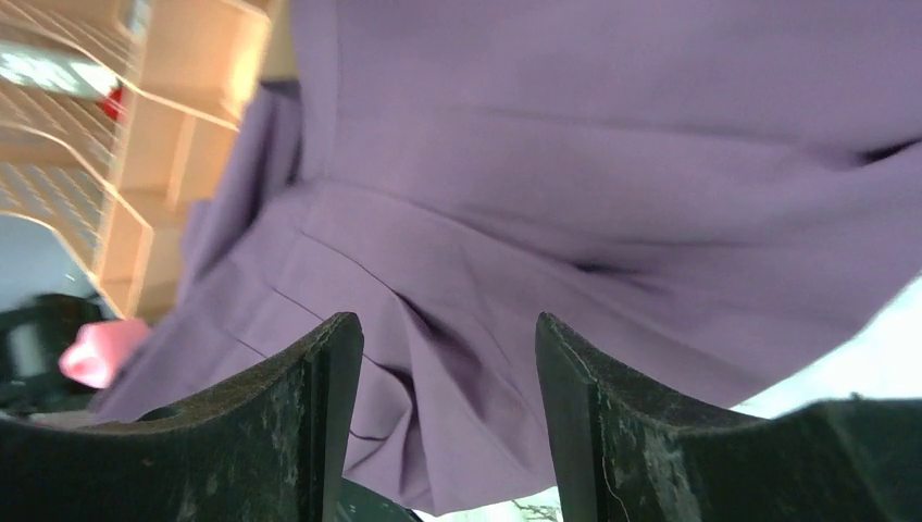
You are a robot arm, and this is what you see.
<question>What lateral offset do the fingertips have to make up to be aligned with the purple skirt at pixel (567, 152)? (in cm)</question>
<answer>right 5</answer>
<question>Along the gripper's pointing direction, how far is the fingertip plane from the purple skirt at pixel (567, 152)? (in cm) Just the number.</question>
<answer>10</answer>
